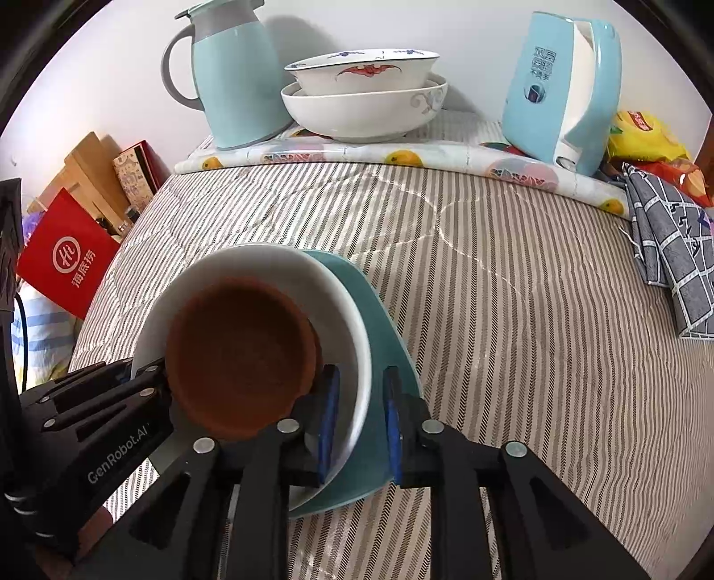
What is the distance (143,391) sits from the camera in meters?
0.081

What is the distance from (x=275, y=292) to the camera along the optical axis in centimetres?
11.5

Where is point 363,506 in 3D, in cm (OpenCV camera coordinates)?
(0.1, 11.6, 12.6)

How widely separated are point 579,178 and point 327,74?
0.902 feet

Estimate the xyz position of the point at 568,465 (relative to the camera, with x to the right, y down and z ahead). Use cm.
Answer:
(13.5, 10.6, 11.8)

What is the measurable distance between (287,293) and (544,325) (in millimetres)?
172

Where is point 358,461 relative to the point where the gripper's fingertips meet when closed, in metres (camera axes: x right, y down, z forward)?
(-0.003, 0.032, -0.024)

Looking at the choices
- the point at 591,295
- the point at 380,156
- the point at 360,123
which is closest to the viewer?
the point at 591,295

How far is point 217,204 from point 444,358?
279 millimetres

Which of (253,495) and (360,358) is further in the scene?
(360,358)

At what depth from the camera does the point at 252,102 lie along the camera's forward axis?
267 millimetres

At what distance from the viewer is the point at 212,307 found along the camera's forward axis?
112 mm

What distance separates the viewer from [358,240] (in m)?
0.215

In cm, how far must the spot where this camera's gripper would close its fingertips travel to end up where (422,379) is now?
4.8

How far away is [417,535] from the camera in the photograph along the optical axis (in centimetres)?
11.5

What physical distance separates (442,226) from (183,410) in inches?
8.60

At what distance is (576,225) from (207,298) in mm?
310

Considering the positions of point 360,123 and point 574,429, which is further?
point 360,123

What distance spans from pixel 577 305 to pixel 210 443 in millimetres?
242

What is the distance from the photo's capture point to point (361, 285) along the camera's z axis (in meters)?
0.142

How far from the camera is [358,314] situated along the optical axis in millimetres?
100

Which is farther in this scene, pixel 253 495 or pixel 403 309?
pixel 403 309

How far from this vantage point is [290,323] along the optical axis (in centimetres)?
11.6

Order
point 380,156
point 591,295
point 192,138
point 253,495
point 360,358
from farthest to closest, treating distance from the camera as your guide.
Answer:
point 192,138
point 380,156
point 591,295
point 360,358
point 253,495

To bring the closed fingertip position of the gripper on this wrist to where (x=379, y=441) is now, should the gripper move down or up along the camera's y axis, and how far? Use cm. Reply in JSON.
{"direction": "down", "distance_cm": 2.3}

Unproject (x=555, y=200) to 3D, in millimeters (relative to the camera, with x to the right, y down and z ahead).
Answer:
(204, -110, 223)

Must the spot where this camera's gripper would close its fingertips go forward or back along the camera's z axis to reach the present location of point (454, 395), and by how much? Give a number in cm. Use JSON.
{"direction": "forward", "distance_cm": 2.5}
